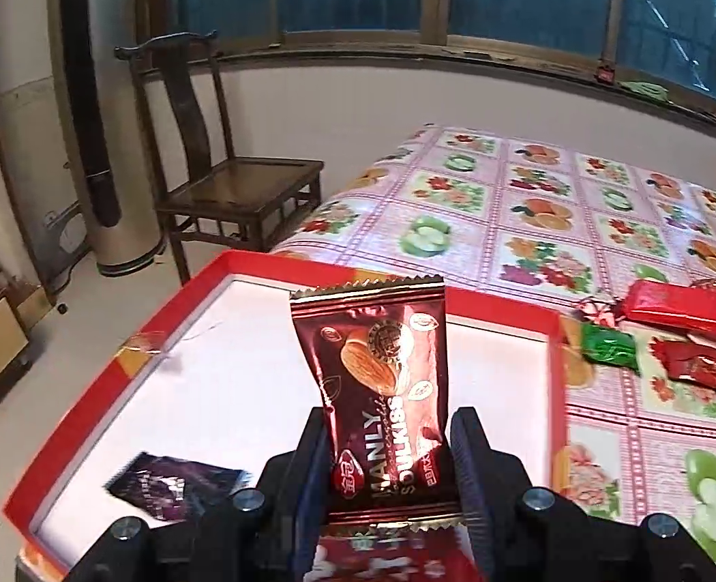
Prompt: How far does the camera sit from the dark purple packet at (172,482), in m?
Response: Roughly 0.170 metres from the viewpoint.

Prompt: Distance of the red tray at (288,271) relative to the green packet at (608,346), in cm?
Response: That's roughly 25.3 centimetres.

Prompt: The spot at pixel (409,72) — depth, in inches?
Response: Its depth is about 51.4 inches.

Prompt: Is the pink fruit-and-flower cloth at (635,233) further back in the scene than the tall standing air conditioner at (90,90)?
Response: No

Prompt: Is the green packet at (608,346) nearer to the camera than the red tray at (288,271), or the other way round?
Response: The green packet, I think.

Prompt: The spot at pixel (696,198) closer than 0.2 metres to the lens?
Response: No

